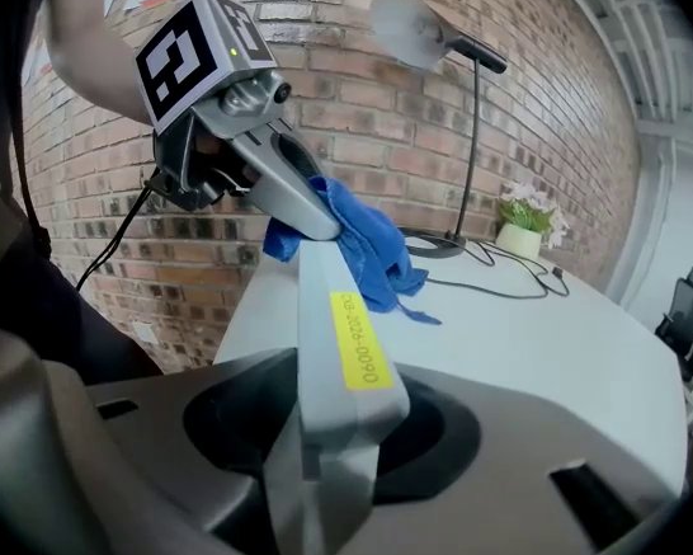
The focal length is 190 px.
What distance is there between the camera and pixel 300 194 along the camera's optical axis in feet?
0.378

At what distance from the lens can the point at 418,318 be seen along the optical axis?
0.563 feet

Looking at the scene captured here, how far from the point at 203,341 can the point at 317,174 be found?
2.064 ft

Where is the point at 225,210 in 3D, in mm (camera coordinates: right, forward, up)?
(-256, 342, 138)

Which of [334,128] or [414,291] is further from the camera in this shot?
[334,128]

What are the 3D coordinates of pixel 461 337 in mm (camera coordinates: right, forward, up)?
(100, 153, -54)

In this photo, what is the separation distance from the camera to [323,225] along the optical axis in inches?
5.42

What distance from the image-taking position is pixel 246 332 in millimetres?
127

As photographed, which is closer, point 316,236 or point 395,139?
point 316,236

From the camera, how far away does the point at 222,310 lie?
1.517 feet

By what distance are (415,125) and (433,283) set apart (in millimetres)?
346

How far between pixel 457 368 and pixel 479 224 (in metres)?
0.512

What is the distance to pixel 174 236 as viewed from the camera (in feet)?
1.119

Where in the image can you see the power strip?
(343, 314)

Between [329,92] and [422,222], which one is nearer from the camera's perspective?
[329,92]

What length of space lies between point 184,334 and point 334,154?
0.673m

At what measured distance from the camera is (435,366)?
125 mm

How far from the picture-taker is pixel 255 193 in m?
0.108
